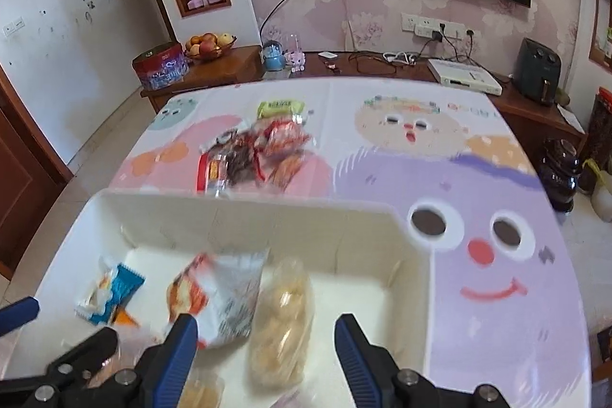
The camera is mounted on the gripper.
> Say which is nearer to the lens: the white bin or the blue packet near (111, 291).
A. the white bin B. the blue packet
A
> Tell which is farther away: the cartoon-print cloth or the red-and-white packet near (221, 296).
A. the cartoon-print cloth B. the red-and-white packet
A
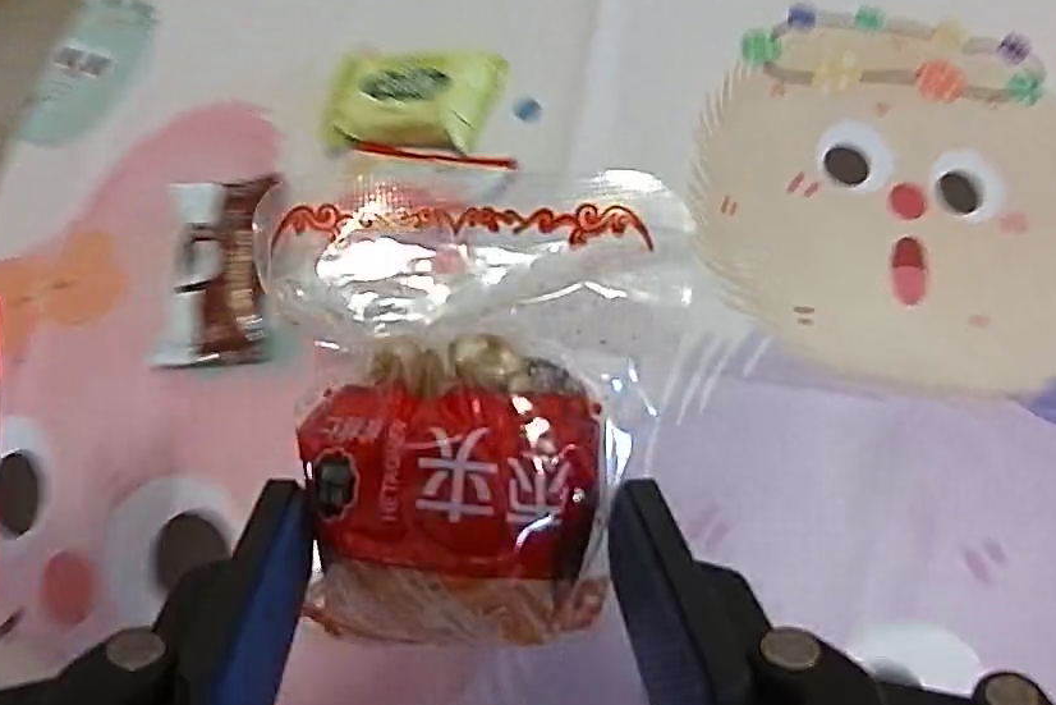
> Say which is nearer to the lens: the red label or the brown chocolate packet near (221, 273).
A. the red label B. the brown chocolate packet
A
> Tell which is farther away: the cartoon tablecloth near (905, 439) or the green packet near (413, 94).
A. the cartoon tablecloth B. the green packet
B
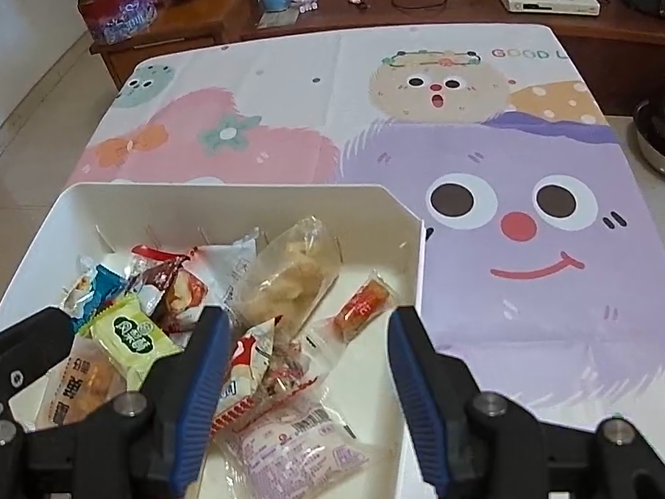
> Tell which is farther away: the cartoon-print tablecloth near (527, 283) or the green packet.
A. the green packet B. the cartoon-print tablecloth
B
